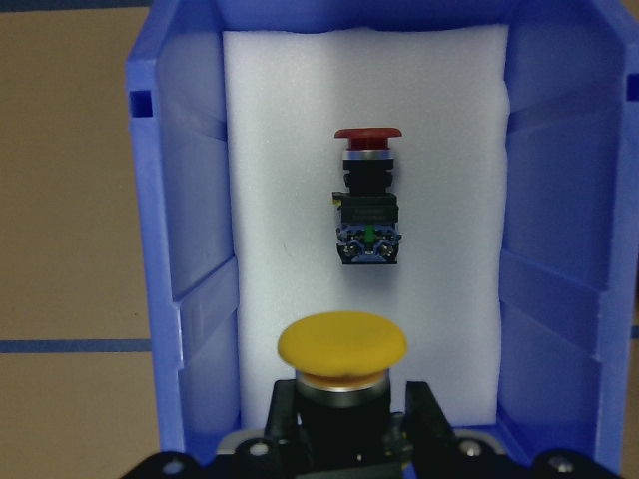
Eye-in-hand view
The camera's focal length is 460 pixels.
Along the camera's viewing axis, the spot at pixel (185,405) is 20.6 centimeters out.
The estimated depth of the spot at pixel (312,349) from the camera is 14.3 centimeters.
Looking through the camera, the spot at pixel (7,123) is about 31.9 centimeters away.
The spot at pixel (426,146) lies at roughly 28.8 centimeters from the camera.
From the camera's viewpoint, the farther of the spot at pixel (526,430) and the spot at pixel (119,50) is the spot at pixel (119,50).
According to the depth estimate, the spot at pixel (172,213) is 19.7 centimeters from the camera.
